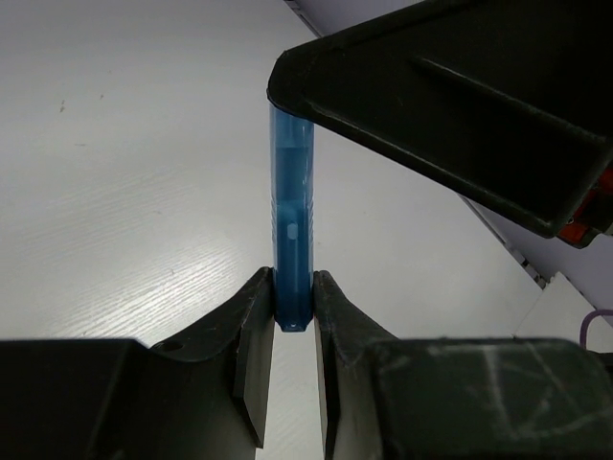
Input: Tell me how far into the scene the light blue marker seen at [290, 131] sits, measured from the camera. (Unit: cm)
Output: Around 10.1 centimeters.
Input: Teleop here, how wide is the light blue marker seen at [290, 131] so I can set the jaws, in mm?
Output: I'd say 12 millimeters.
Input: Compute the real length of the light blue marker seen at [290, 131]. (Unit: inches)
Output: It's about 2.7 inches long.
